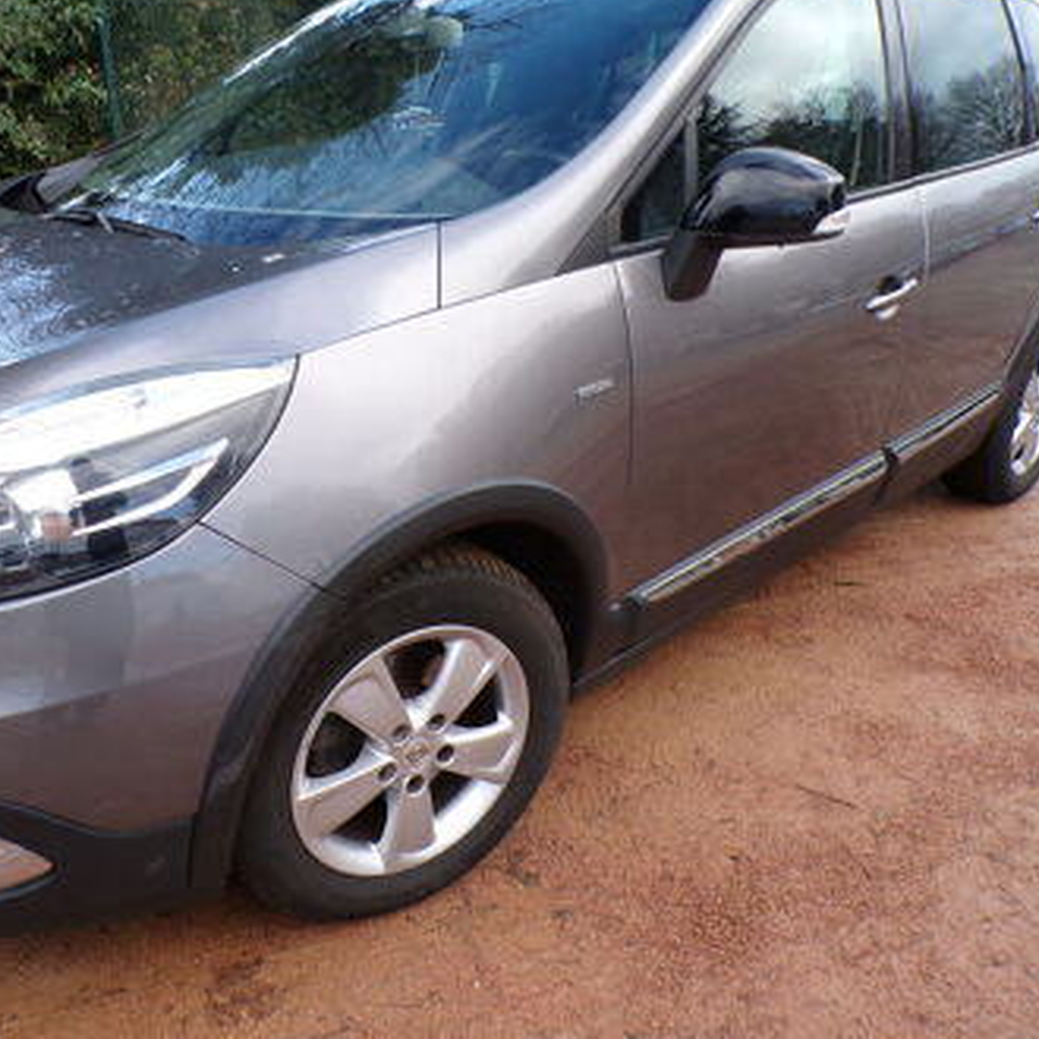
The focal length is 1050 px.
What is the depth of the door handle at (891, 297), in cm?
223.7
